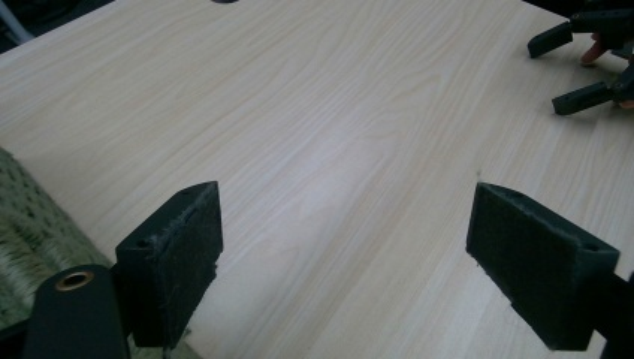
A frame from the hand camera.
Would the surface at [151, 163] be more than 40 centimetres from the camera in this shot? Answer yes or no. No.
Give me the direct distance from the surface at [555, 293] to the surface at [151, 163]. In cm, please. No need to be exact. 28 centimetres.
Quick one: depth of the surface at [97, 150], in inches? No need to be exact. 11 inches.
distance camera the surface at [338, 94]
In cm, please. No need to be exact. 32 centimetres.
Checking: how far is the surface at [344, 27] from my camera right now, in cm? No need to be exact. 38 centimetres.
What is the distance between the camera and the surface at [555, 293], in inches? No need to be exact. 3 inches.
